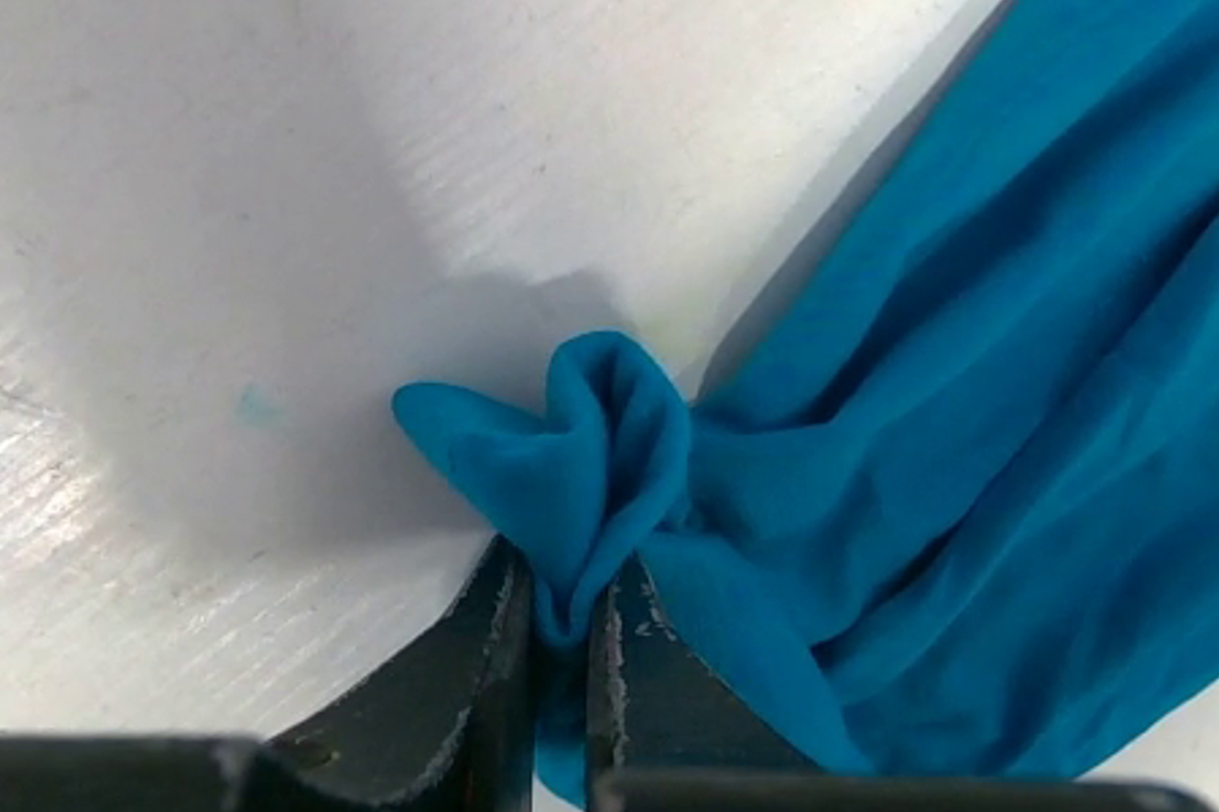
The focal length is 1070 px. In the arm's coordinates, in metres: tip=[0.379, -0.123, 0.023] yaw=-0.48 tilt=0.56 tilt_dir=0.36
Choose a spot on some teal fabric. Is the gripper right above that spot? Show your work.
Teal fabric: pixel (1149, 327)
Spot straight below the gripper: (545, 516)
Gap right in the image ≈ 0.105 m
Gap up in the image ≈ 0.020 m
Image right, in the arm's axes = (cos(yaw), sin(yaw)) = (cos(-0.48), sin(-0.48)) = (0.887, -0.462)
Image up, in the arm's axes = (-sin(yaw), cos(yaw)) = (0.462, 0.887)
Move = gap right × image right + gap up × image up = 0.105 × (0.887, -0.462) + 0.020 × (0.462, 0.887) = (0.102, -0.031) m
Goal = tip + move = (0.379, -0.123) + (0.102, -0.031) = (0.481, -0.154) m
Length of the move = √(0.102² + (-0.031)²) = 0.107 m
Lined up (within 0.02 m)? 0.107 ≥ 0.02, so no
